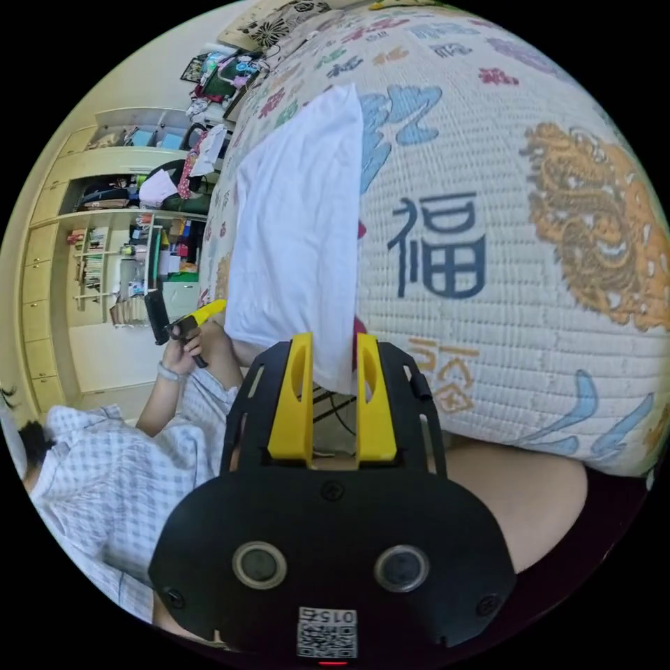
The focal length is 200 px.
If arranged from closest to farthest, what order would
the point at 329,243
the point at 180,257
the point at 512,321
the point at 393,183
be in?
1. the point at 512,321
2. the point at 393,183
3. the point at 329,243
4. the point at 180,257

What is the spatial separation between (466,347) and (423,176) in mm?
137

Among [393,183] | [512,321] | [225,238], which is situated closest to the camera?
[512,321]

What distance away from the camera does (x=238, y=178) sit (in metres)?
0.382

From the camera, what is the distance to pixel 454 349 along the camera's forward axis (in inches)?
4.89

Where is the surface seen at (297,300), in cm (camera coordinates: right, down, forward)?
(-4.7, -4.9, 23.1)

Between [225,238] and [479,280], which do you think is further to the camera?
[225,238]

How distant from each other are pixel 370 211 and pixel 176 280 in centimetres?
254.1

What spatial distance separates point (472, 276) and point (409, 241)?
0.180 ft

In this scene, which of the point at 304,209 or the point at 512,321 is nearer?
the point at 512,321

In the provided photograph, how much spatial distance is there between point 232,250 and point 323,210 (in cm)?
30.8

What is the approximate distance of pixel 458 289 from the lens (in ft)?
0.384

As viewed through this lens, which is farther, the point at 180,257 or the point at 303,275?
the point at 180,257

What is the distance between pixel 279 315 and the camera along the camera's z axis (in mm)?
262

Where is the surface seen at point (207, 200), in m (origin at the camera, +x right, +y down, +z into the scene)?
(-1.598, -1.737, 1.751)

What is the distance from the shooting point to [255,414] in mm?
71

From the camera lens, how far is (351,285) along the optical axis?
0.579 feet

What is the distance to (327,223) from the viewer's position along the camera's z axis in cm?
18.5

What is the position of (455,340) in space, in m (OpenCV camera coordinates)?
(0.083, 0.000, 0.123)

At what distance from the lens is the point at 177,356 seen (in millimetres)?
347

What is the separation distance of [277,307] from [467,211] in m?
0.241

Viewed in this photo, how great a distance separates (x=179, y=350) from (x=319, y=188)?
0.404 metres

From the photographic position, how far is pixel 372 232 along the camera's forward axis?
0.507 ft
